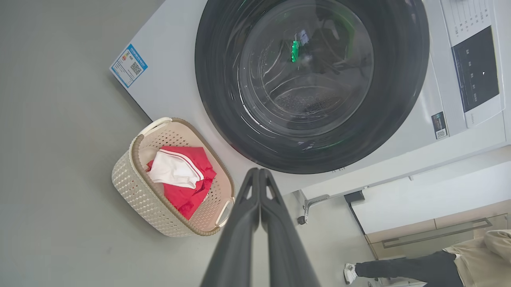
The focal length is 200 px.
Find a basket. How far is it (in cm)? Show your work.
Pixel: (171, 132)
Endpoints: (141, 215), (213, 151)
Apparent size = √((213 - 141)² + (215 - 151)²) = 96 px
Physical size ≈ 24.3 cm
Distance from the camera = focal length · physical size / apparent size = 200 · 24.3 / 96 = 50.6 cm
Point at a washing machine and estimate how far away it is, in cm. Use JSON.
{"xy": [318, 86], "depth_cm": 46.4}
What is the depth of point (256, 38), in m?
0.432
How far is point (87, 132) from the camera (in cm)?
43.6
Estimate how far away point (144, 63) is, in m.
0.486
